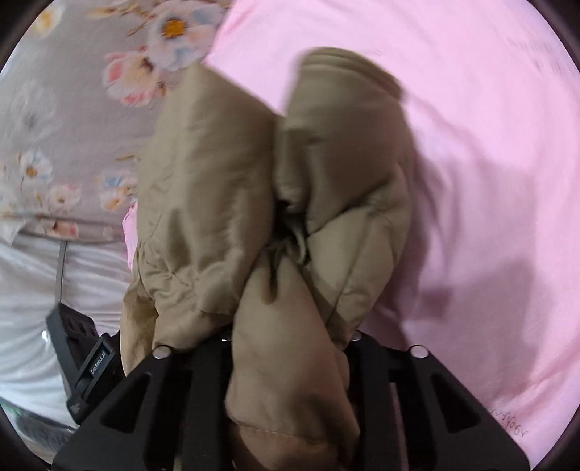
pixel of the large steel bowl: Can't see any large steel bowl
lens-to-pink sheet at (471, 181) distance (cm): 8.7
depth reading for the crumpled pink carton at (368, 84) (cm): Crumpled pink carton not found
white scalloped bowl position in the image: White scalloped bowl not visible
